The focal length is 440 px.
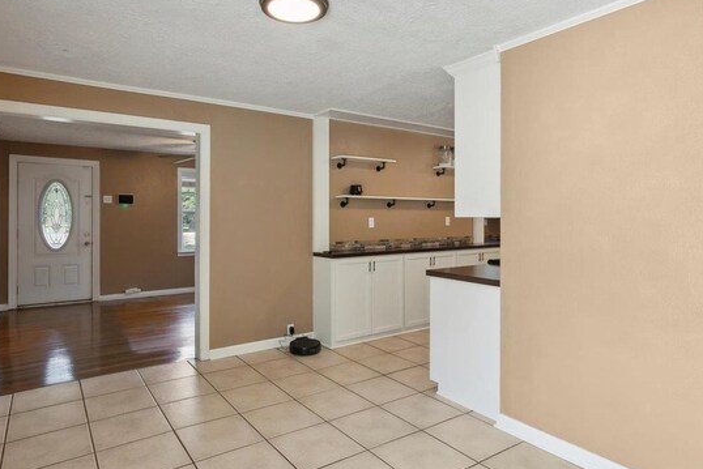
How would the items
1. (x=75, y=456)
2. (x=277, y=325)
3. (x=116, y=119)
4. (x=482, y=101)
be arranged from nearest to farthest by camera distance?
(x=75, y=456), (x=482, y=101), (x=116, y=119), (x=277, y=325)

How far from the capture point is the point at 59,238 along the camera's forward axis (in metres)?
6.43

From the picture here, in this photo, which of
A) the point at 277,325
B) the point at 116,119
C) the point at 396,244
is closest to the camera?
the point at 116,119

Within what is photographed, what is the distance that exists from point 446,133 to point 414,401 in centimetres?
359

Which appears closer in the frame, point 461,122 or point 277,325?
point 461,122

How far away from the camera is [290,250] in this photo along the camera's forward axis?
4506 mm

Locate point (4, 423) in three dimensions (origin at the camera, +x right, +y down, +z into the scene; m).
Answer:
(-2.22, 1.21, 2.78)

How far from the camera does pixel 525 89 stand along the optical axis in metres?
2.65

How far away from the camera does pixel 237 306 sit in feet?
13.7

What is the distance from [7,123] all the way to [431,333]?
5.17 metres

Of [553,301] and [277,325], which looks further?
[277,325]

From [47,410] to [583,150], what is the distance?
3.74m

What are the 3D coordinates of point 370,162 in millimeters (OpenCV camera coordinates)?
(216, -837, 5134)

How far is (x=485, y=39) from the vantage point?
8.77 feet

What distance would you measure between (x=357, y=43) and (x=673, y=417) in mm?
2554

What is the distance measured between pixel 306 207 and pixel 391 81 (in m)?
1.65

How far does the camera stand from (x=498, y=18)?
7.85 feet

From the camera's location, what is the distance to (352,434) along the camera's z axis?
2711mm

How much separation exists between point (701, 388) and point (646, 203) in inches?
33.5

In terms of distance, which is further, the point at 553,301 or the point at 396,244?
the point at 396,244

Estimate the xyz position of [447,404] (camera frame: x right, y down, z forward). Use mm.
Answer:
(674, 1195, 3158)

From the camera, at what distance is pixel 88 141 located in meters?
6.16

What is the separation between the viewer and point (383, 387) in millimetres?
3449
